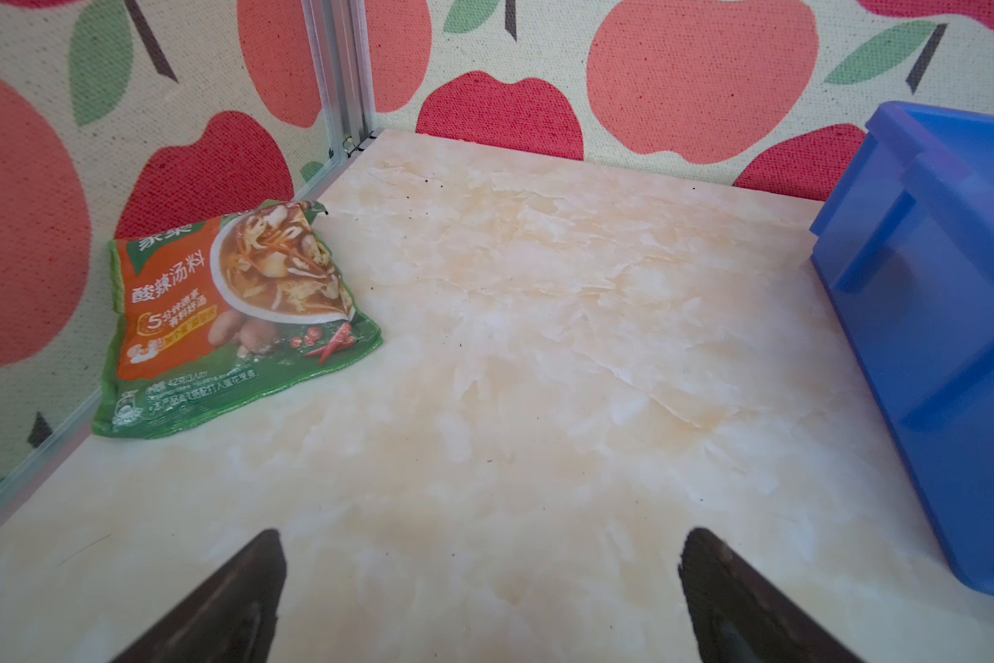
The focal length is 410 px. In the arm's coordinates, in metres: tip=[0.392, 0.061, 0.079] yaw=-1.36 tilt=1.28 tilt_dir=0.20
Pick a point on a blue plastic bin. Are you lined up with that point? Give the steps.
Blue plastic bin: at (946, 223)
Spot straight below the gripper: (474, 625)
Offset right in the picture ≈ 0.195 m
Offset up in the picture ≈ 0.112 m
Picture right, in the arm's axes = (cos(yaw), sin(yaw)) = (cos(-1.36), sin(-1.36)) = (0.209, -0.978)
Picture up, in the arm's axes = (-sin(yaw), cos(yaw)) = (0.978, 0.209)
Move = offset right · picture right + offset up · picture up = 0.195 · (0.209, -0.978) + 0.112 · (0.978, 0.209) = (0.150, -0.167) m
Target = tip + move = (0.392, 0.061) + (0.150, -0.167) = (0.542, -0.106) m
Length of the move = √(0.150² + (-0.167)²) = 0.224 m
Lined up (within 0.02 m)? 0.224 ≥ 0.02, so no
